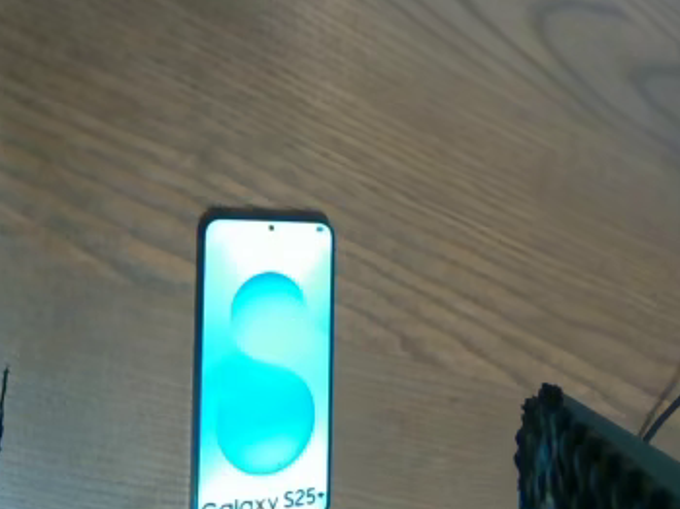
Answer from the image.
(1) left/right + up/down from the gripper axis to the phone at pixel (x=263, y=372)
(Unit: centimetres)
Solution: right: 0.3 cm / down: 14.4 cm
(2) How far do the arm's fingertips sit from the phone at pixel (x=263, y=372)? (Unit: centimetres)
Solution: 22.9 cm
